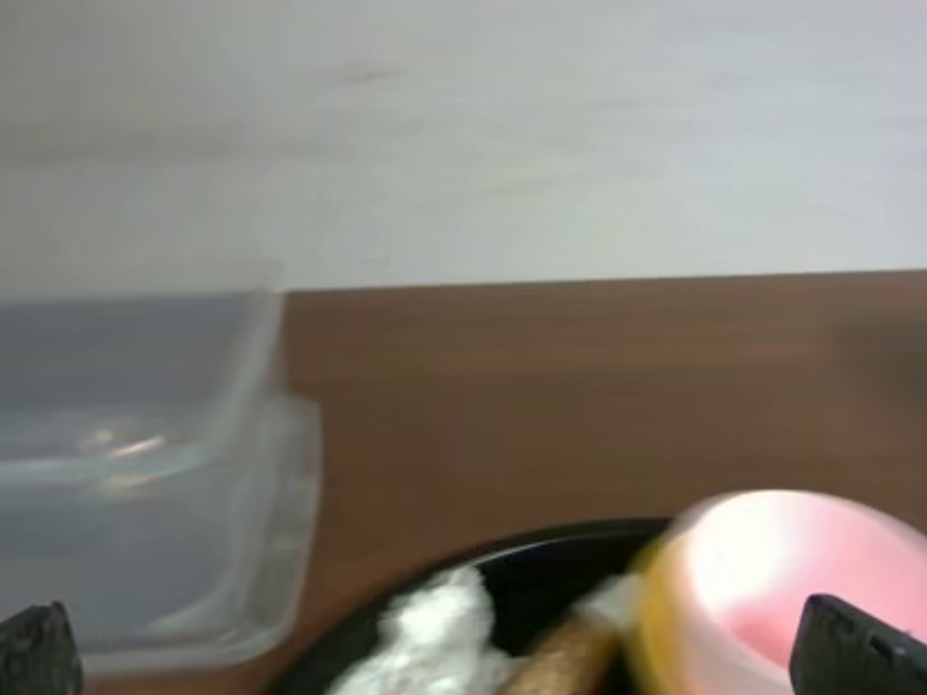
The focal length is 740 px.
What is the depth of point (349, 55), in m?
0.540
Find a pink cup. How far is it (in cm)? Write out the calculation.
Position in the image: (782, 545)
Opposite edges: (689, 690), (919, 535)
Size in the image = √((919 − 689)² + (690 − 535)²) = 277 px
True size ≈ 8.4 cm
Distance = focal length × true size ÷ size in the image = 740 × 8.4 ÷ 277 = 22.4 cm
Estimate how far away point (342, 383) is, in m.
0.487
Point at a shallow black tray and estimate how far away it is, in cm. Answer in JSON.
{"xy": [543, 566], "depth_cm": 32.3}
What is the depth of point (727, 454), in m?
0.410
